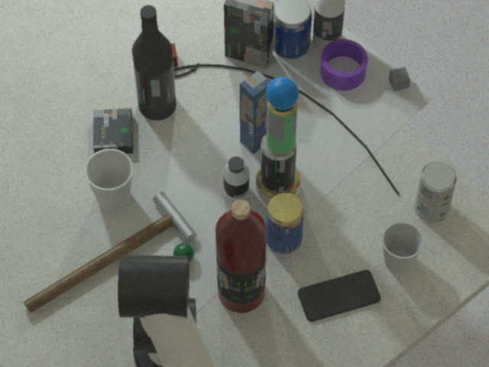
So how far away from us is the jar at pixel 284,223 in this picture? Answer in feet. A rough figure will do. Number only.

8

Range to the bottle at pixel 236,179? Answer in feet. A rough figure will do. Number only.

9

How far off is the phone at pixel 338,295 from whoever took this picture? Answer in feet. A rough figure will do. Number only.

8

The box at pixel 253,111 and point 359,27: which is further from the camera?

point 359,27

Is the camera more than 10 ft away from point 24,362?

No.

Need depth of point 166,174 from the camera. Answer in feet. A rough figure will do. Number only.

9

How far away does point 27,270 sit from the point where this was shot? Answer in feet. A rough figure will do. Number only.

9

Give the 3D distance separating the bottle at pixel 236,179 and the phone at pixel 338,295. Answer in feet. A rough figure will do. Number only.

1

